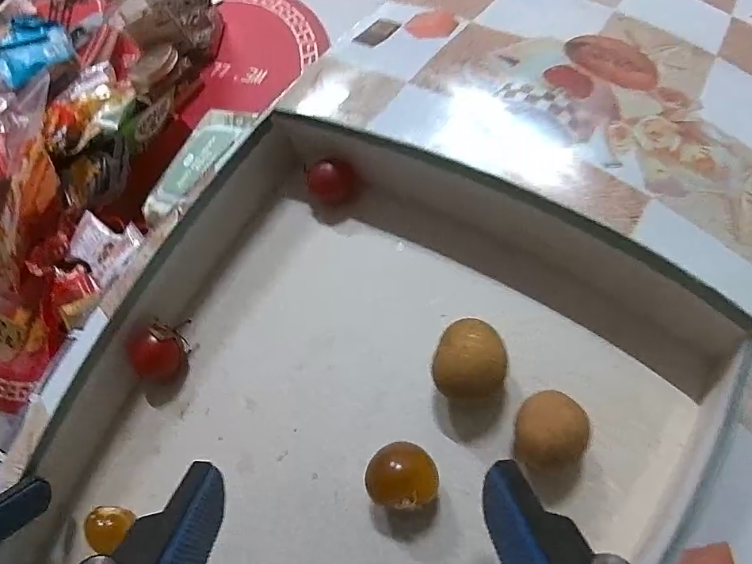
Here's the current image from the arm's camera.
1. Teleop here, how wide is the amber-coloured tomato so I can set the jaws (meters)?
0.023 m
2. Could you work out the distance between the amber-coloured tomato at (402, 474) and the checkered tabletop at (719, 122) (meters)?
0.224 m
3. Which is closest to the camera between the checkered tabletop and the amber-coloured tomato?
the amber-coloured tomato
